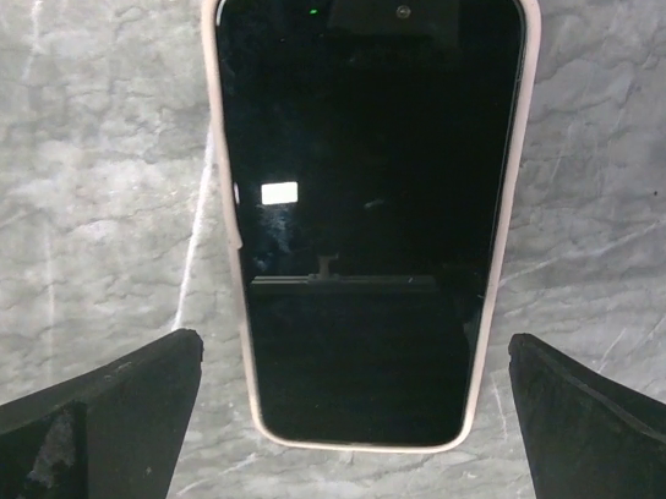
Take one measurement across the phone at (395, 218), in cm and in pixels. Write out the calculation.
Real span ≈ 7.5 cm
Opposite edges: (227, 218), (509, 218)
Span in the image = 509 - 227 = 282 px
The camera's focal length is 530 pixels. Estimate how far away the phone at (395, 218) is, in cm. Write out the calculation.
Depth = focal length × real span / span in the image = 530 × 7.5 / 282 = 14.1 cm
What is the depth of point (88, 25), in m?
0.13
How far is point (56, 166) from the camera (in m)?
0.15
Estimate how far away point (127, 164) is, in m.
0.15
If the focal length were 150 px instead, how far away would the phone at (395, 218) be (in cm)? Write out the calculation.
Depth = focal length × real span / span in the image = 150 × 7.5 / 282 = 4.0 cm
